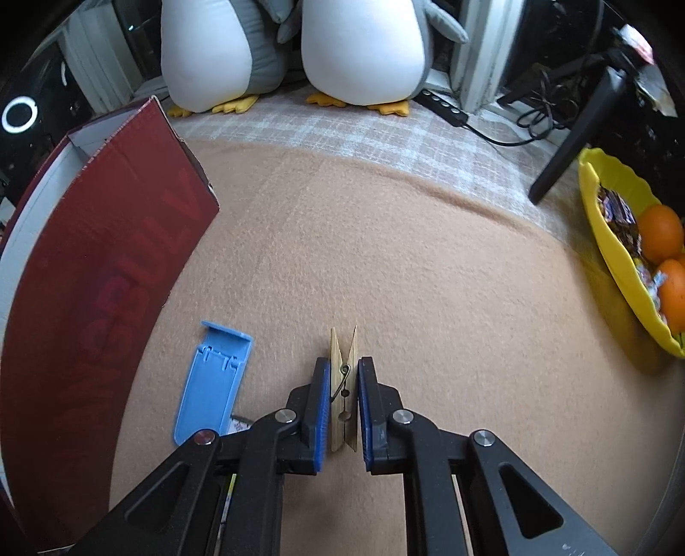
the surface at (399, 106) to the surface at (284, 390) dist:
26.0cm
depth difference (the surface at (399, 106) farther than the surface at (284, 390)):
7.5cm
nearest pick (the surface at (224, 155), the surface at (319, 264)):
the surface at (319, 264)
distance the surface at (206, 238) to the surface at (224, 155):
9.1cm
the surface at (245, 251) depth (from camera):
15.9cm
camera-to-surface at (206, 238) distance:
16.4cm
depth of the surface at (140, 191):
9.8cm
